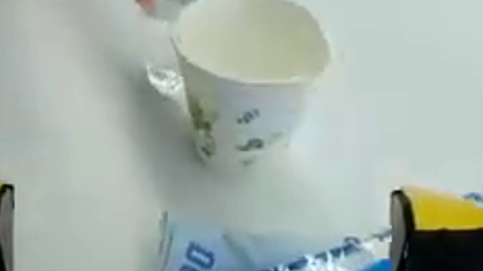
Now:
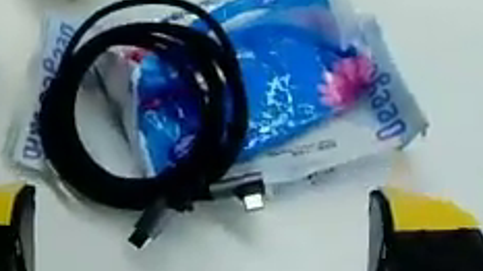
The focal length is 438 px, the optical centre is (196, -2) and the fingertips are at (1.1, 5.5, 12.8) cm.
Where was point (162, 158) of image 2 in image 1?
out of view
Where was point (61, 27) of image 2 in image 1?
[188, 249]
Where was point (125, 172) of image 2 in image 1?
out of view
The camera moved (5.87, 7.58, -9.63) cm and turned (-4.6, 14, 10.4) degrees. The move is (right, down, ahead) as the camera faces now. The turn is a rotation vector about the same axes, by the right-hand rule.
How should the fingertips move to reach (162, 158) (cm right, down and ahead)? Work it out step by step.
Match in image 1: out of view, so can't triangulate
Depth by eye ≈ 19.7 cm
Right of the camera ≈ -1.6 cm
Down from the camera ≈ 7.6 cm
From the fingertips = (right, down, depth) − fingertips = (-1.6, 7.6, 19.7) − (1.1, 5.5, 12.8) = (-2.7, 2.1, 6.9) cm
Is that point where the fingertips would close? no
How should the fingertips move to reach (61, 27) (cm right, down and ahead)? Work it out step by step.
Match in image 1: (188, 249)
Lens distortion: too large to triangulate
Depth by eye ≈ 26.1 cm
Right of the camera ≈ -8.4 cm
Down from the camera ≈ 1.8 cm
From the fingertips = (right, down, depth) − fingertips = (-8.4, 1.8, 26.1) − (1.1, 5.5, 12.8) = (-9.5, -3.7, 13.3) cm
Is that point where the fingertips would close? no
